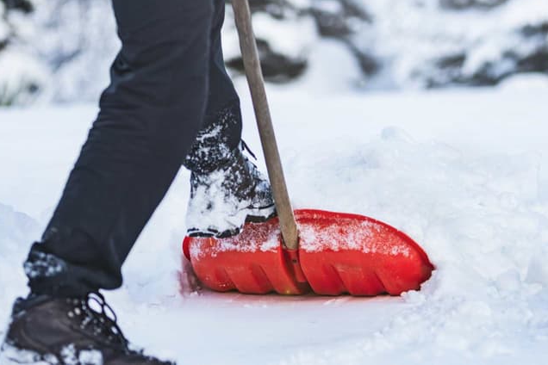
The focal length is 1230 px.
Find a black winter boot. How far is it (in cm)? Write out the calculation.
Pixel: (228, 197)
Endpoints: (188, 233), (258, 170)
Size in the image = sqrt((258 - 188)^2 + (233 - 170)^2) = 94 px
Actual size: about 19.0 cm
Depth = focal length * actual size / size in the image = 1230 * 19.0 / 94 = 248.6 cm
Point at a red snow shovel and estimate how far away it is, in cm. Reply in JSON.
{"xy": [302, 231], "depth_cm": 252.0}
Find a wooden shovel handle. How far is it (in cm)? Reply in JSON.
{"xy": [263, 112], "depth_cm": 233.8}
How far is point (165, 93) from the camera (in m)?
1.943
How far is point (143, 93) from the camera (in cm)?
193.5
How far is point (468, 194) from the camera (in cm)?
263.8
